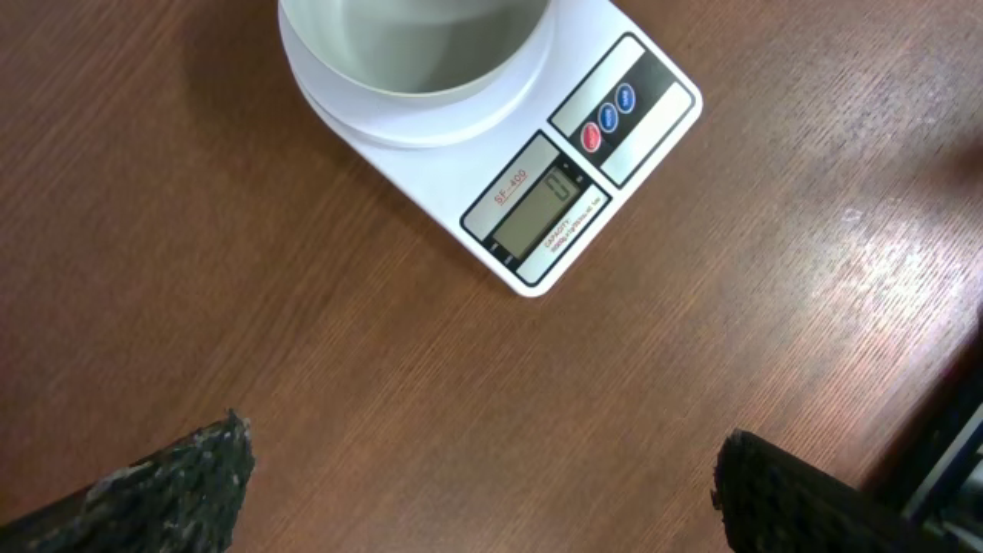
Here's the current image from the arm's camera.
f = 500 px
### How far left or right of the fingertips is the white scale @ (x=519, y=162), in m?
Right by 0.015 metres.

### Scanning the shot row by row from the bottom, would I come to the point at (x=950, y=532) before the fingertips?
Yes.

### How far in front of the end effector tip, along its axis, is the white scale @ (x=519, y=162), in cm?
About 19.9 centimetres.

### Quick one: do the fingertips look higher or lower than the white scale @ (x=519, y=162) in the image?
Lower.

